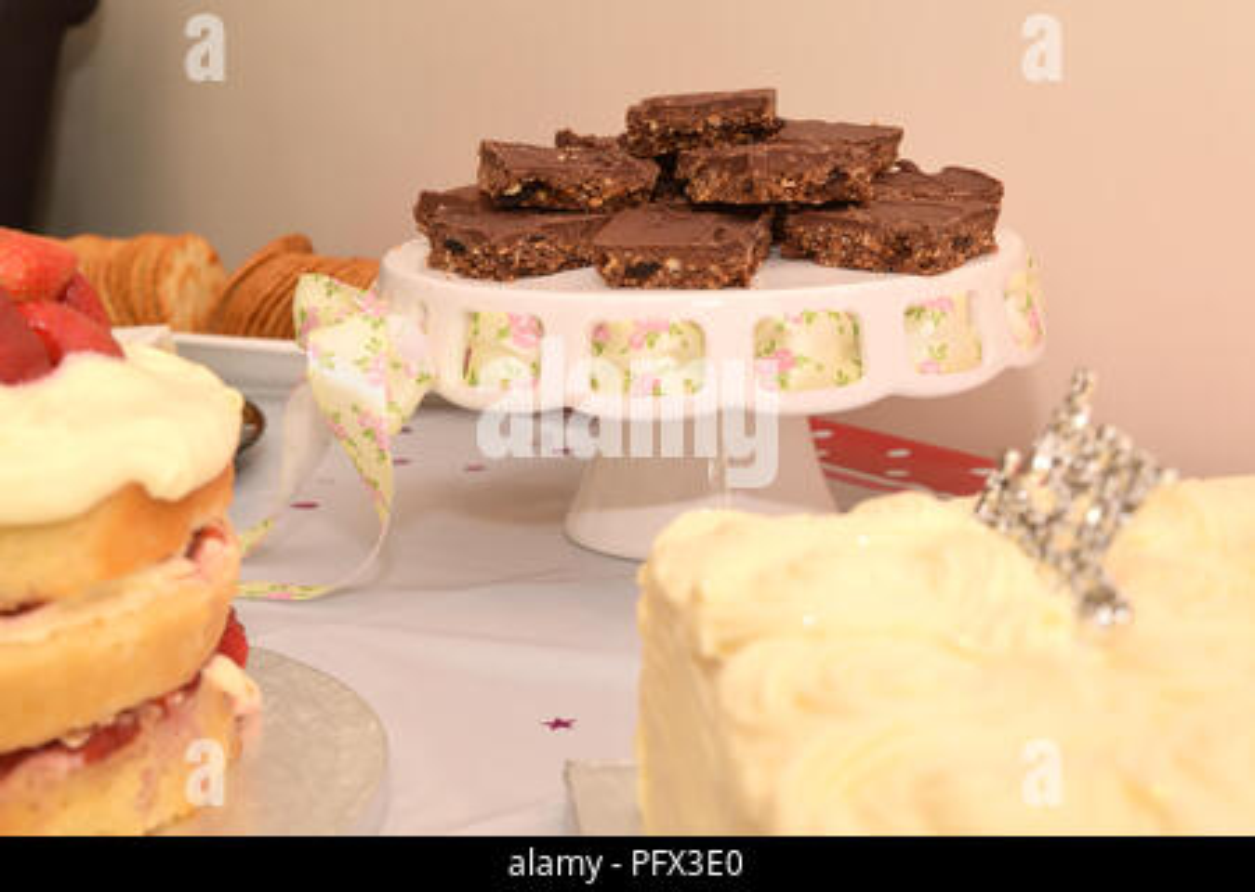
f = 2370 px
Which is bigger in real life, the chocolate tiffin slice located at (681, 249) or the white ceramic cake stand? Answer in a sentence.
Of the two objects, the chocolate tiffin slice located at (681, 249) and the white ceramic cake stand, the larger is the white ceramic cake stand.

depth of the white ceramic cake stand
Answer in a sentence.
The distance from the camera to the white ceramic cake stand is 37.3 inches.

